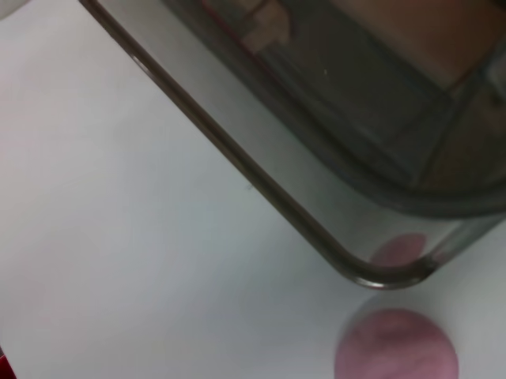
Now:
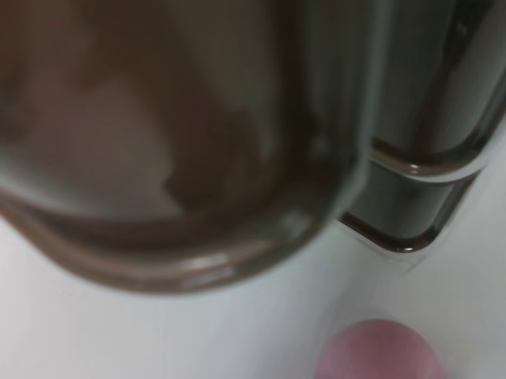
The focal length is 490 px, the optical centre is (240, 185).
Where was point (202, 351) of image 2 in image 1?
[270, 289]
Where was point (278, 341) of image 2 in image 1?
[324, 294]
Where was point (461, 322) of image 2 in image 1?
[457, 307]
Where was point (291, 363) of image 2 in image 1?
[330, 310]
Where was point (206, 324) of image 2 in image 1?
[275, 271]
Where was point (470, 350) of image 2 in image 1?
[459, 328]
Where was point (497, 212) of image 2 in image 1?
[503, 237]
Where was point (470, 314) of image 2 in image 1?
[465, 303]
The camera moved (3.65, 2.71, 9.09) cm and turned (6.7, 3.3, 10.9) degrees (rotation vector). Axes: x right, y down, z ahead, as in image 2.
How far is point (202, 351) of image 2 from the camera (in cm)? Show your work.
Same point in image 1: (270, 289)
Lens distortion: small
With the camera's turn undone = (270, 289) rotated by (-6.7, -3.3, -10.9) degrees = (268, 345)
Parallax in x = 268 - 202 = 66 px
Pixels from centre = 268 - 240 = 28 px
Depth = (focal length × move right - pixels from centre × move ahead) / parallax = (490 × 3.65 - 28 × 9.09) / 66 = (1788.5 - 254.52) / 66 = 1533.98 / 66 = 23.2 cm
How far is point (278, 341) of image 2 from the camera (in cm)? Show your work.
Same point in image 1: (324, 294)
Lens distortion: small
With the camera's turn undone = (324, 294) rotated by (-6.7, -3.3, -10.9) degrees = (322, 338)
Parallax in x = 322 - 278 = 44 px
Pixels from centre = 322 - 240 = 82 px
Depth = (focal length × move right - pixels from centre × move ahead) / parallax = (490 × 3.65 - 82 × 9.09) / 44 = (1788.5 - 745.38) / 44 = 1043.12 / 44 = 23.7 cm
